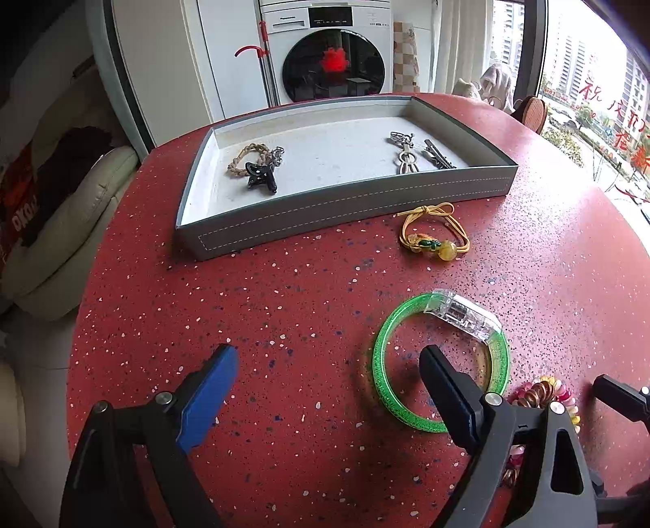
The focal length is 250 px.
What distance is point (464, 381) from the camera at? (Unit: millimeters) 76 mm
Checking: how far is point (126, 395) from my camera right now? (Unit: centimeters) 11.6 cm
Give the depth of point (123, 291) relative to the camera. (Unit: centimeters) 16.6 cm
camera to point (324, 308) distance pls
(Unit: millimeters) 143 mm
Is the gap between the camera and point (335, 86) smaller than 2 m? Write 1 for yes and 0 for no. 1
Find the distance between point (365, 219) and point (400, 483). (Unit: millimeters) 171 mm
